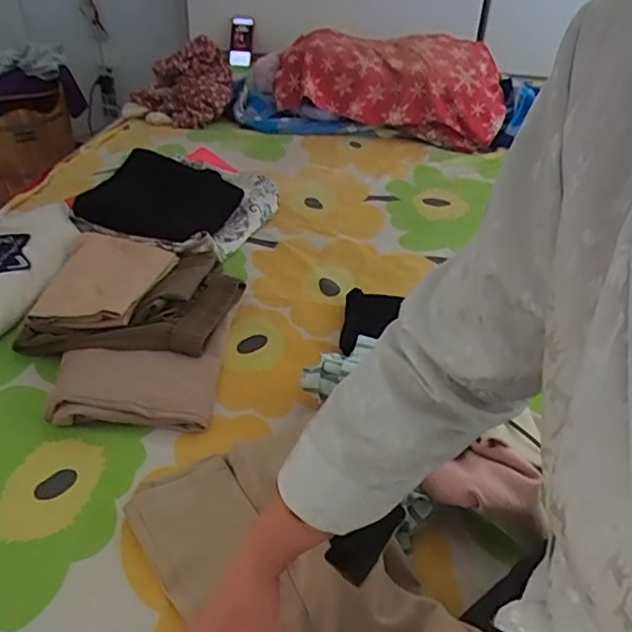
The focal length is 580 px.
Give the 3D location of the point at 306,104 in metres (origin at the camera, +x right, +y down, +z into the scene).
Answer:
(-0.025, -0.543, 1.479)

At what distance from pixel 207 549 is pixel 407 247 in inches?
28.01

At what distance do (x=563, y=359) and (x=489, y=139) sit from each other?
1346mm

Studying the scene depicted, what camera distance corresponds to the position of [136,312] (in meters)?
0.79

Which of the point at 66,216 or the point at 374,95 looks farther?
the point at 374,95

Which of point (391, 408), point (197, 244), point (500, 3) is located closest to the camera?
point (391, 408)

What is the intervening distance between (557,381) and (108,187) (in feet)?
3.08

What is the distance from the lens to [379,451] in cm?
40.8

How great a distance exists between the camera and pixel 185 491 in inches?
24.60

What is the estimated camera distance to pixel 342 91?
146.9 cm

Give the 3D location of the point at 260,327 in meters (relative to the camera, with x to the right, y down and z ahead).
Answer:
(-0.085, 0.018, 0.882)

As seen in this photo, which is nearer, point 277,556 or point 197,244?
point 277,556

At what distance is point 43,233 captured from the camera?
39.02 inches

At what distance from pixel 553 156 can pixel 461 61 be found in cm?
136.2

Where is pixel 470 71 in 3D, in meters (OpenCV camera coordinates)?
(0.391, -0.622, 1.461)

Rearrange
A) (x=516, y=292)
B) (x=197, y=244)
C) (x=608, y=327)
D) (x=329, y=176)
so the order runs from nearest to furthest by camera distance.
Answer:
(x=608, y=327)
(x=516, y=292)
(x=197, y=244)
(x=329, y=176)

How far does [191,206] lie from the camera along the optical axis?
43.69 inches

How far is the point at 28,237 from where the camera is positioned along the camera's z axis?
98.5 centimetres

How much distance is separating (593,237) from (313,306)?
70.4cm

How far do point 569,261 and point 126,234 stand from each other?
2.987ft

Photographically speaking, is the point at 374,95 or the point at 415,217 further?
the point at 374,95

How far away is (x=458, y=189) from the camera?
128.2cm

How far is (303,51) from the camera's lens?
1471 mm
